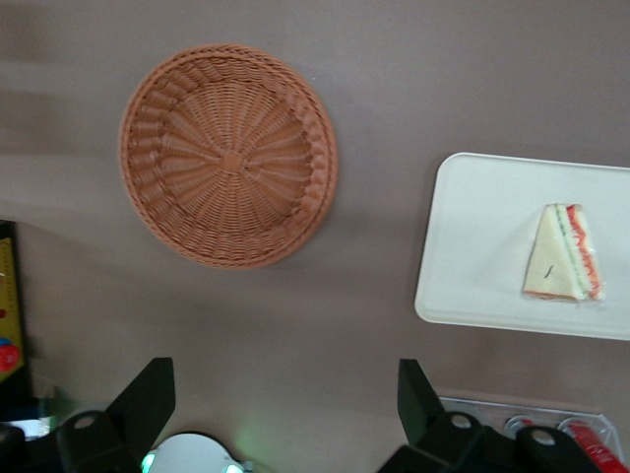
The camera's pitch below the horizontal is 74 degrees.
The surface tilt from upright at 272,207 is 90 degrees.
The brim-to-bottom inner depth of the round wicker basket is 4.5 centimeters.
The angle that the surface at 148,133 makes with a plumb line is 33 degrees.
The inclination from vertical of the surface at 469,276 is 90 degrees.
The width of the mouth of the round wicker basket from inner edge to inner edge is 27.5 centimeters.
